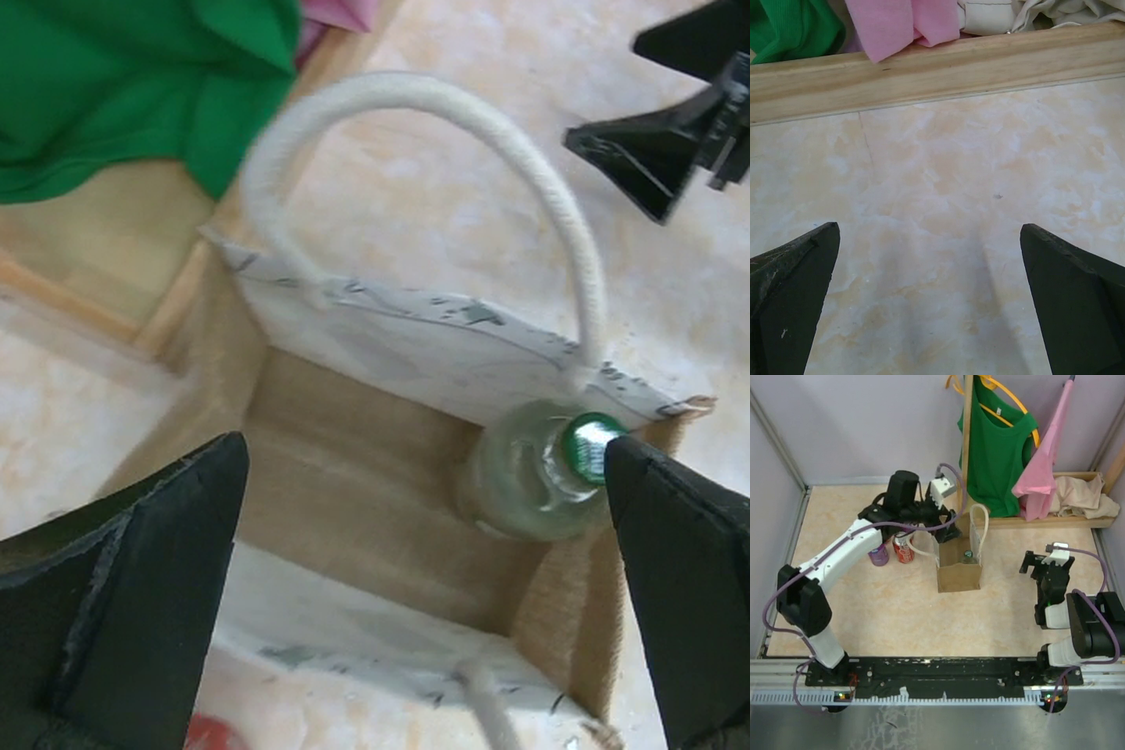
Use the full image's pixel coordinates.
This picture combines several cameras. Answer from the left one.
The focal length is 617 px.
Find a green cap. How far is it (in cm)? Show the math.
Location: (590, 449)
Opposite edges: (577, 473), (603, 414)
Apparent size = √((603 - 577)² + (473 - 414)²) = 64 px
Real size ≈ 2.4 cm
Distance = focal length · real size / apparent size = 617 · 2.4 / 64 = 23.1 cm
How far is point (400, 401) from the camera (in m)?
0.385
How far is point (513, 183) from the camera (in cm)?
43.7
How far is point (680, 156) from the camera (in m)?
0.318
